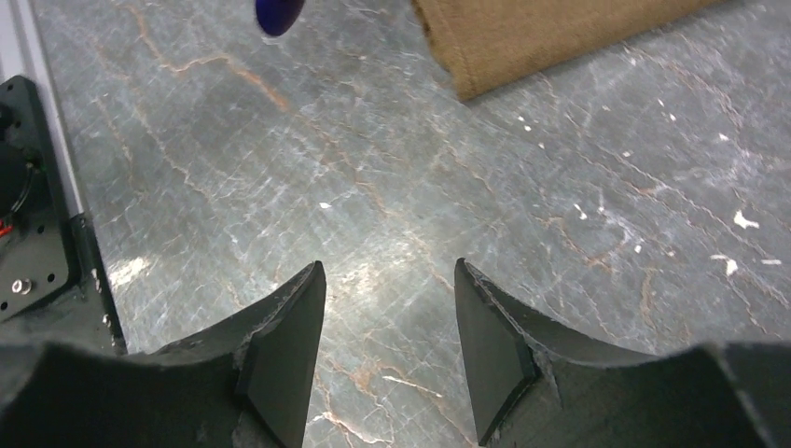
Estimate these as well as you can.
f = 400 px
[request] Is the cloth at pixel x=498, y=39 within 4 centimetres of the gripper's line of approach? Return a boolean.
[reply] False
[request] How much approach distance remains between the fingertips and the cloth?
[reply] ~14.6 centimetres.
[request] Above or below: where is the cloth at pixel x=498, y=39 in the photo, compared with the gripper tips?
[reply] Above.
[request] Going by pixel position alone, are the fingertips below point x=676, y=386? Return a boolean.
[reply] False.
